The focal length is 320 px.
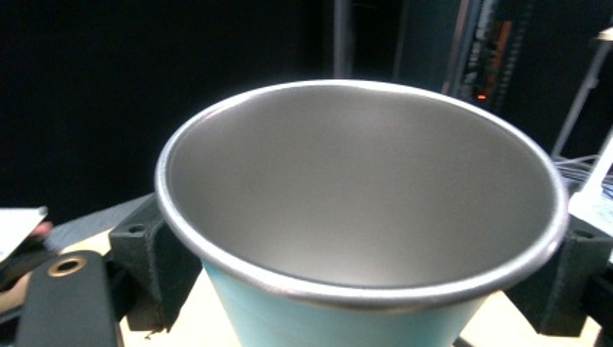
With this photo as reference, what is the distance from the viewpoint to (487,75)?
5.768 ft

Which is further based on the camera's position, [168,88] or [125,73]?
[168,88]

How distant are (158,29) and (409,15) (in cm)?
94.5

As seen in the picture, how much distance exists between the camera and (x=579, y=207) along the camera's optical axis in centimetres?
136.7

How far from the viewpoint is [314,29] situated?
1.375 metres

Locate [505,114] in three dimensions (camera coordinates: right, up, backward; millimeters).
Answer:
(1110, 324, -1739)

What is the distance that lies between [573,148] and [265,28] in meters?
1.718

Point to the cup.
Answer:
(362, 201)

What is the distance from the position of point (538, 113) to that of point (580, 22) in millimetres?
414

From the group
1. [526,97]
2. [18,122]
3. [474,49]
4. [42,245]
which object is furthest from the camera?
[474,49]

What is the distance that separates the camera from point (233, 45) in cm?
117.5

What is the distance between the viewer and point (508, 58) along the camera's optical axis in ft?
5.455

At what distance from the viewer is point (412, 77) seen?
1.363 m

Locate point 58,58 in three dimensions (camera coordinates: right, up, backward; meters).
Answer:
(-0.694, 0.322, -0.874)

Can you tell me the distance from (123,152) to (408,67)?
3.838 feet

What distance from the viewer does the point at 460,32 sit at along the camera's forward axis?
1.198 metres

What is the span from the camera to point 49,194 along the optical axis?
0.982 meters

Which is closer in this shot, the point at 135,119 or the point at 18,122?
the point at 18,122
